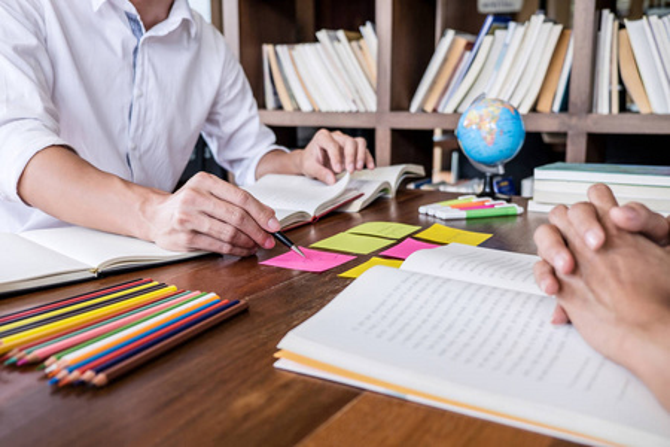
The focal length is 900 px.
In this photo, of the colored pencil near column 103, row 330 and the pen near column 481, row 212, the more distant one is the pen.
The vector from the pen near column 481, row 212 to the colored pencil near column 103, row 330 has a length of 60 centimetres.
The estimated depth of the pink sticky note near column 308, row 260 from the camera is 97 centimetres.
